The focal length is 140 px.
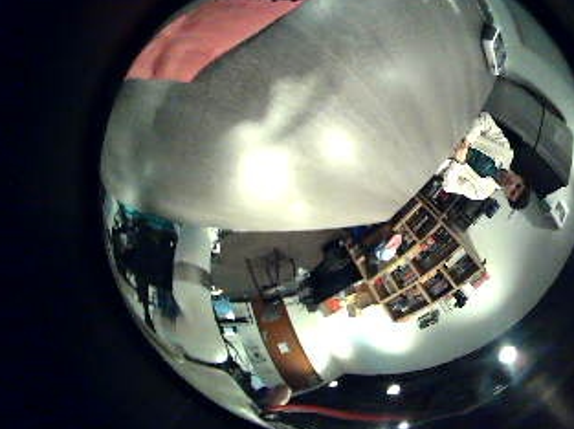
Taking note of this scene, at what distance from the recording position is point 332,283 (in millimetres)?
2330

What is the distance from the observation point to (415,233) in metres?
1.274

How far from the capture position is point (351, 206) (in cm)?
28.8

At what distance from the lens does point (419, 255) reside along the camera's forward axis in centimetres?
127.2

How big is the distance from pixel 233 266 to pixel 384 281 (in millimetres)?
2360

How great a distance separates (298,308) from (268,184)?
3.642m

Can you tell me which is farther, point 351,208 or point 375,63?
point 351,208

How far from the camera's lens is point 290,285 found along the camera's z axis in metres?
1.947

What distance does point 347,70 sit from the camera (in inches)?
3.69

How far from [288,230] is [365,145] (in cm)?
22.7

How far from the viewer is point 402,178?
24.7 centimetres

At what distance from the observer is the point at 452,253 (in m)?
0.787

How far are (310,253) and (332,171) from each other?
227.8 centimetres

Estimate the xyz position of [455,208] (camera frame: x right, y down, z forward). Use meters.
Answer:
(1.878, 0.040, 0.780)

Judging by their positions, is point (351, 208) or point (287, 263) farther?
point (287, 263)

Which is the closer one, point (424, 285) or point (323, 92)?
point (323, 92)

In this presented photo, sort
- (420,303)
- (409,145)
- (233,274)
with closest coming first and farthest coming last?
(409,145) < (420,303) < (233,274)

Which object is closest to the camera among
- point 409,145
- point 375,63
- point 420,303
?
point 375,63

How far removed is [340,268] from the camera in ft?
6.773

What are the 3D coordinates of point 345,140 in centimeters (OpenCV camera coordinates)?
(7.8, -10.7, 16.7)

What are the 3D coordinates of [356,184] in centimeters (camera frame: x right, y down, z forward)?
(13.2, -5.7, 23.8)

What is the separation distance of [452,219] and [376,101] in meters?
1.885

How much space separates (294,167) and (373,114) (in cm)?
14.1
